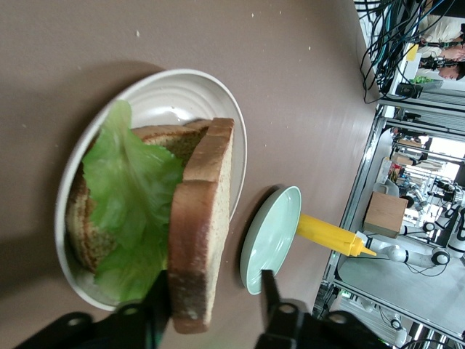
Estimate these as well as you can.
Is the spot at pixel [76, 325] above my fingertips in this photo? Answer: no
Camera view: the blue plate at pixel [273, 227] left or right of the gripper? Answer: right
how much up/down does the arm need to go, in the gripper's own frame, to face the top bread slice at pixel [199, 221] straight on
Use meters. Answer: up: 0.047 m
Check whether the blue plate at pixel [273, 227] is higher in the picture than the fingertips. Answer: yes
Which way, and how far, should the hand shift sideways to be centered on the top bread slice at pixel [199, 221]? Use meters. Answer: left: 0.005 m
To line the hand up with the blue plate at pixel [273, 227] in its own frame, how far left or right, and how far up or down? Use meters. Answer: right: 0.082 m and down: 0.062 m
